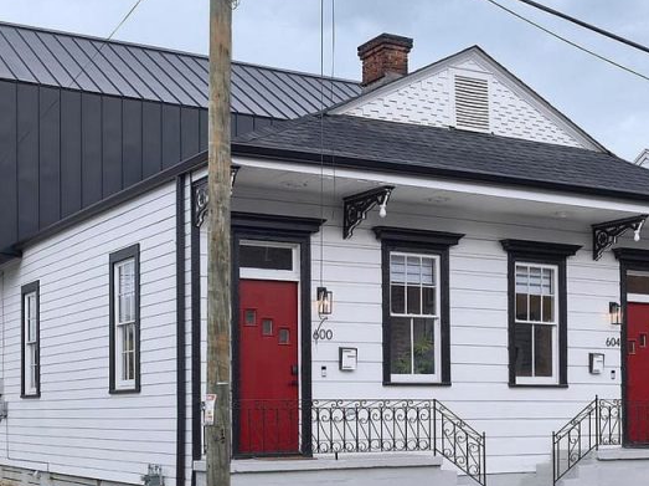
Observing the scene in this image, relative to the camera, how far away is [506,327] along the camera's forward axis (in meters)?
16.2

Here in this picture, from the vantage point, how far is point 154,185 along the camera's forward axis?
15006 millimetres

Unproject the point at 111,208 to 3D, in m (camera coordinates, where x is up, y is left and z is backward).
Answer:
(0.48, 2.95, -16.40)

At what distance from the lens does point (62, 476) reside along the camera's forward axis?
18312 millimetres

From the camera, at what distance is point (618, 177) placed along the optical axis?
682 inches

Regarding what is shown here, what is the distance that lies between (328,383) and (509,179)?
3.47 m

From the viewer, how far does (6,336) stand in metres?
21.1

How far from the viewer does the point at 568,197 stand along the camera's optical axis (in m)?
15.8

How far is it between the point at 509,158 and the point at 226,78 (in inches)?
241

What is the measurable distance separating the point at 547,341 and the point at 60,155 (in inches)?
370

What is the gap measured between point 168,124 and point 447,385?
29.9 feet

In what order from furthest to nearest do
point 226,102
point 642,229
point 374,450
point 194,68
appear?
1. point 194,68
2. point 642,229
3. point 374,450
4. point 226,102

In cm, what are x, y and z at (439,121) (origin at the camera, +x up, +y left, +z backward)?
(178, -169, -1750)

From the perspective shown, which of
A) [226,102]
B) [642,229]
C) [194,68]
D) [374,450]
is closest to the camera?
[226,102]

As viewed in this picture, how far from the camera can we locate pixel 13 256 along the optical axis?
2042cm

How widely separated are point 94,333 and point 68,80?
693cm

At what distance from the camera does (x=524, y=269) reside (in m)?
16.6

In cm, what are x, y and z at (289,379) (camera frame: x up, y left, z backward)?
(-167, 42, -1455)

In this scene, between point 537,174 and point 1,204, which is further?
point 1,204

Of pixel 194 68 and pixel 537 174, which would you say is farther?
pixel 194 68

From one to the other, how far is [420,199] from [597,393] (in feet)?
13.4

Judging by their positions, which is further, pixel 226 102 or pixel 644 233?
pixel 644 233

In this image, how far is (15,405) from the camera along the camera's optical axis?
20.8 metres
